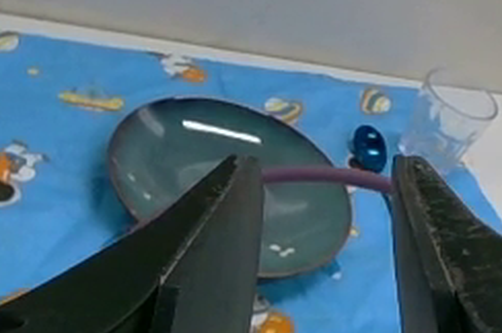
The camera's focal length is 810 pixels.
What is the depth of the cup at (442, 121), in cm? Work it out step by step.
True size ≈ 7.4 cm
Endpoints: (413, 106), (475, 138)
Size in pixels = √((475 − 413)² + (138 − 106)²) = 70 px
Distance = focal length × true size ÷ size in pixels = 810 × 7.4 ÷ 70 = 85.6 cm
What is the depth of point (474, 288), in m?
0.084
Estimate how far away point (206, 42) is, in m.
0.878
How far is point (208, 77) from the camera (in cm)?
82.9
